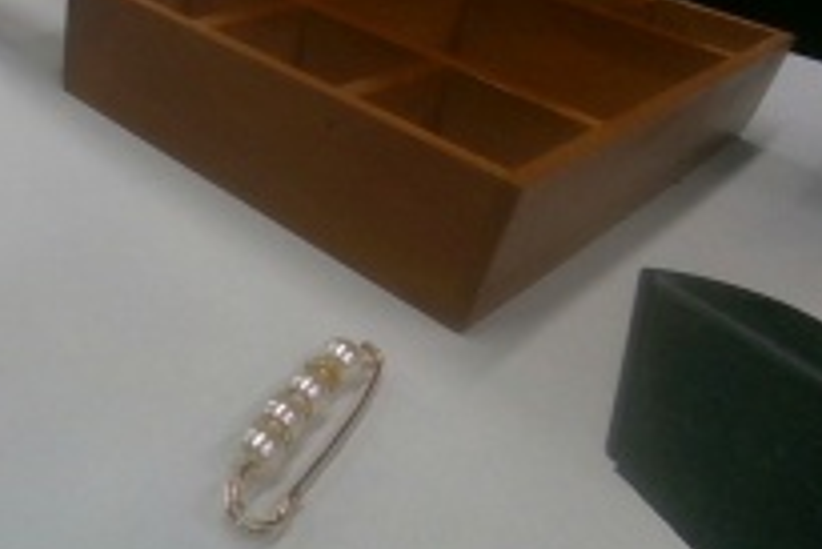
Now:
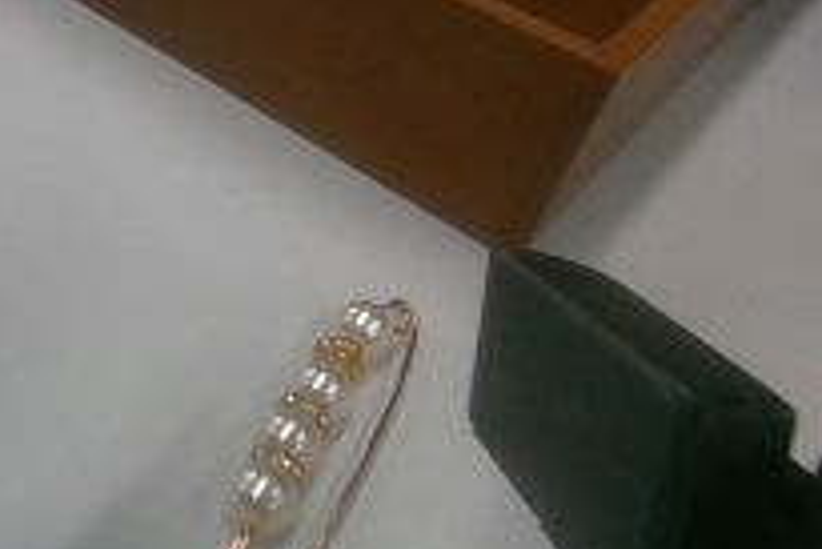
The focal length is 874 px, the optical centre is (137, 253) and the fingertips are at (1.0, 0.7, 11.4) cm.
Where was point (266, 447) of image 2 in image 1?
[264, 418]
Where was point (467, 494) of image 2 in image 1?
[419, 477]
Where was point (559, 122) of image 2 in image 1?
[485, 225]
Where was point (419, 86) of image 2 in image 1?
[389, 199]
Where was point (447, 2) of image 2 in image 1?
[406, 138]
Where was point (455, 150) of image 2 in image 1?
[414, 247]
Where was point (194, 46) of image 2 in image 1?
[227, 172]
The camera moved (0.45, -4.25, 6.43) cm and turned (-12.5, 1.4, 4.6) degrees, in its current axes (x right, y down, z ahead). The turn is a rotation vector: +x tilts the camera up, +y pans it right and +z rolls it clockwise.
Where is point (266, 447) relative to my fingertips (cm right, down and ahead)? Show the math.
Match in image 1: (264, 418)
Lens distortion: small
With the camera's turn undone = (264, 418) rotated by (12.5, -1.4, -4.6) degrees = (245, 216)
Disparity in y = 216 - 447 = -231 px
Pixels from centre = 216 - 253 = -37 px
Depth = (focal length * move down - pixels from centre * move ahead) / disparity = (874 * (-4.25) - (-37) * 6.43) / (-231) = (-3714.5 - (-237.91)) / (-231) = -3476.59 / (-231) = 15.1 cm
Right of the camera = (x - centre x) * depth / focal length = (266 - 137) * 15.1 / 874 = 2.2 cm
Down from the camera = (y - centre y) * depth / focal length = (447 - 253) * 15.1 / 874 = 3.4 cm
Offset = (right, down, depth) - fingertips = (2.2, 3.4, 15.1) - (1.0, 0.7, 11.4) = (1.2, 2.7, 3.7) cm
Would closing now pinch that exact spot? no
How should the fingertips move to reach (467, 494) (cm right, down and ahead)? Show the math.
Match in image 1: (419, 477)
Lens distortion: small
With the camera's turn undone = (419, 477) rotated by (12.5, -1.4, -4.6) degrees = (397, 259)
Disparity in y = 259 - 494 = -235 px
Pixels from centre = 259 - 253 = 6 px
Depth = (focal length * move down - pixels from centre * move ahead) / disparity = (874 * (-4.25) - 6 * 6.43) / (-235) = (-3714.5 - 38.58) / (-235) = -3753.08 / (-235) = 16.0 cm
Right of the camera = (x - centre x) * depth / focal length = (467 - 137) * 16.0 / 874 = 6.0 cm
Down from the camera = (y - centre y) * depth / focal length = (494 - 253) * 16.0 / 874 = 4.4 cm
Offset = (right, down, depth) - fingertips = (6.0, 4.4, 16.0) - (1.0, 0.7, 11.4) = (5.0, 3.7, 4.6) cm
Would closing now pinch that exact spot? no
